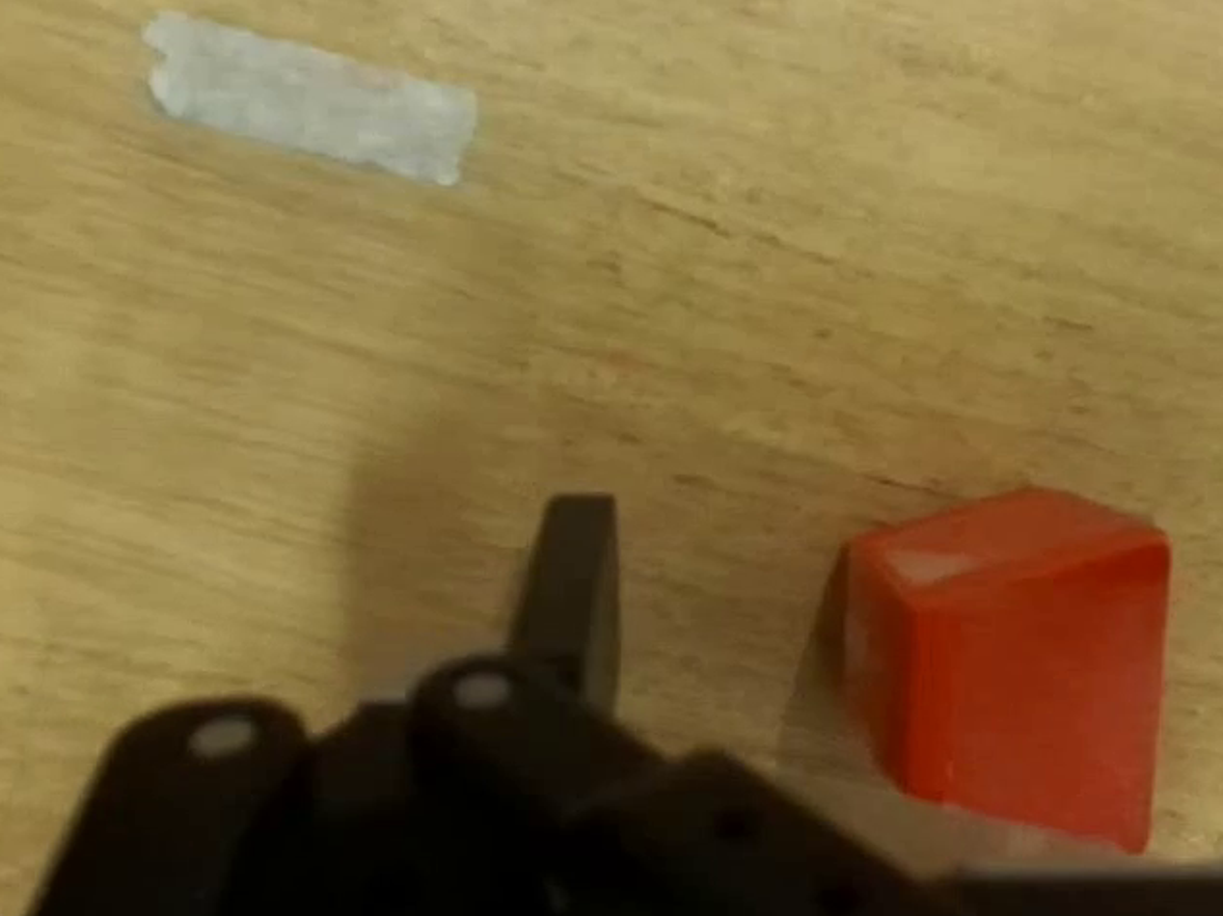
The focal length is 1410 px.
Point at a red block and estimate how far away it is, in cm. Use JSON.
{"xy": [1005, 591], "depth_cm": 17.1}
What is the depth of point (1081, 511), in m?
0.19
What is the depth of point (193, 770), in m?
0.10
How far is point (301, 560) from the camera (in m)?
0.19
